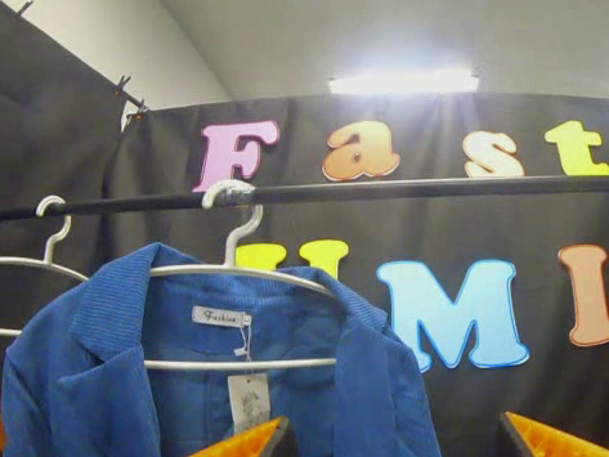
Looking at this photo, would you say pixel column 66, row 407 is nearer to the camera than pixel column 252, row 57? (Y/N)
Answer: Y
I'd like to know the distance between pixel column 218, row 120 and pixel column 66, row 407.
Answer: 131 cm
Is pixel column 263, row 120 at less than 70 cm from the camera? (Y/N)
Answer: N
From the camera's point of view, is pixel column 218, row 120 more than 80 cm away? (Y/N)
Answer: Y
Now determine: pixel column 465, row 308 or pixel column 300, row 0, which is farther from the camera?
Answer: Pixel column 300, row 0
